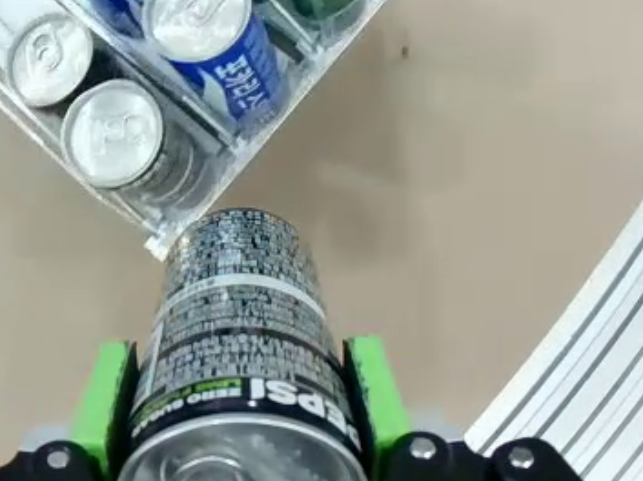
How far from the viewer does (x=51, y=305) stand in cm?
42.5

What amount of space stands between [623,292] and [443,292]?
0.222 meters

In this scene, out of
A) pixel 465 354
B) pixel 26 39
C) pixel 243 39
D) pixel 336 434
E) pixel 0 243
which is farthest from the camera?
pixel 0 243

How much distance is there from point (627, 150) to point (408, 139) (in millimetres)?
150

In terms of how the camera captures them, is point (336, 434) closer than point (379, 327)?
Yes

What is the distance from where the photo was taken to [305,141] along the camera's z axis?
42.1 cm

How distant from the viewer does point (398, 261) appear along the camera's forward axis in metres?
0.411

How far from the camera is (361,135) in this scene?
0.419 m

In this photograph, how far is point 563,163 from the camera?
408 mm

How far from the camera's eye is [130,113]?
299mm

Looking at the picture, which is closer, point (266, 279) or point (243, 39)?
point (266, 279)

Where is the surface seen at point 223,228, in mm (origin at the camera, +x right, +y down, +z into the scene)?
(-27, -3, 181)

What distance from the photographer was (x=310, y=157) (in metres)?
0.420

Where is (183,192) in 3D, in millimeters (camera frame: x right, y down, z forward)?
(-79, -27, 371)

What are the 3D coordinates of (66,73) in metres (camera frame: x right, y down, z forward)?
(-0.128, -0.083, 0.305)

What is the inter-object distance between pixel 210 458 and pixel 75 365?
347 millimetres

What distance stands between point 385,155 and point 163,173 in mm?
158

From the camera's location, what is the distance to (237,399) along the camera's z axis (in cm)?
11.1

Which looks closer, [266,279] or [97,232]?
[266,279]

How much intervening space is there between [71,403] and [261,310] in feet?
1.097

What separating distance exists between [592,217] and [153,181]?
275mm

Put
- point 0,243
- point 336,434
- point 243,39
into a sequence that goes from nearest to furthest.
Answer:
point 336,434
point 243,39
point 0,243

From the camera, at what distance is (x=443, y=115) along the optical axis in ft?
1.365
